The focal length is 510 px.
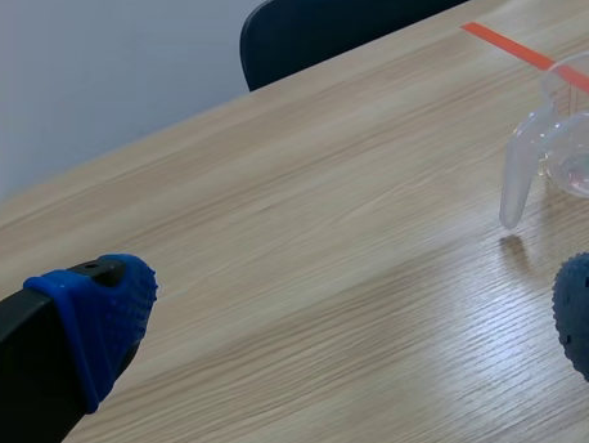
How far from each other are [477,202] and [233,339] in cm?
23.6

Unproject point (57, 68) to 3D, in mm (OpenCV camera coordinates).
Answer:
(-338, -217, 747)

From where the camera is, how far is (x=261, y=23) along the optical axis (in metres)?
0.72

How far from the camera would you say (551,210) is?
0.40m

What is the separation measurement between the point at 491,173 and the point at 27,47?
2.041 feet

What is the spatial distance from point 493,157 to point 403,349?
0.22 m

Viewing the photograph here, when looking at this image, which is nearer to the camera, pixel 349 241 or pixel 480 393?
pixel 480 393

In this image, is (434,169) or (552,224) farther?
(434,169)

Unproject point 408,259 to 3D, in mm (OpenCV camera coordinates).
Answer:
(93, 31, 408)

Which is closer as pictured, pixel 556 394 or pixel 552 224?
pixel 556 394

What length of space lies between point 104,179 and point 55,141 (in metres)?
0.17

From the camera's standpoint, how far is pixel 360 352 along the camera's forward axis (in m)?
0.36

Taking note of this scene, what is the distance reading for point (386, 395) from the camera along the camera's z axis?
32.8 cm

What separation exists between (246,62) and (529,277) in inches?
19.53

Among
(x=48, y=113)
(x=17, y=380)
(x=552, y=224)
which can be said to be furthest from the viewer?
(x=48, y=113)

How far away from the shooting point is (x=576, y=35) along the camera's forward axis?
22.68 inches

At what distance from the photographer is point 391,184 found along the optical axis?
1.578 feet

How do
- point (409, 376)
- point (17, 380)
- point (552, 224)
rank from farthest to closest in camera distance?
point (552, 224) → point (409, 376) → point (17, 380)

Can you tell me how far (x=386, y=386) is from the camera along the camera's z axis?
333mm

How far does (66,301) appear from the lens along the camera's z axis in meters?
0.09

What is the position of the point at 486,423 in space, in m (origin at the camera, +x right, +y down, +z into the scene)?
(0.118, 0.124, 0.297)

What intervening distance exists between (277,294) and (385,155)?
0.19m

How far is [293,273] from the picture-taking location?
434 mm
